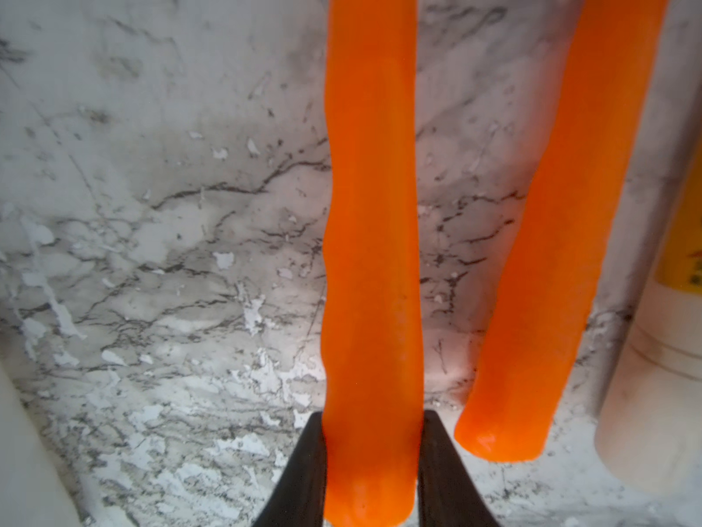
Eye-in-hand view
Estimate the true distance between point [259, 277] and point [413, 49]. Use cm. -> Around 7.6 centimetres, point to point.
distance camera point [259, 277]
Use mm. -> I'd say 102 millimetres.
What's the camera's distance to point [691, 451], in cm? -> I'd say 8.2 centimetres.
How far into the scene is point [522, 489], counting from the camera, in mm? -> 129 millimetres.
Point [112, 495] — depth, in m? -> About 0.152 metres from the camera.
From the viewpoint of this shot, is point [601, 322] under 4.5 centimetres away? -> No.
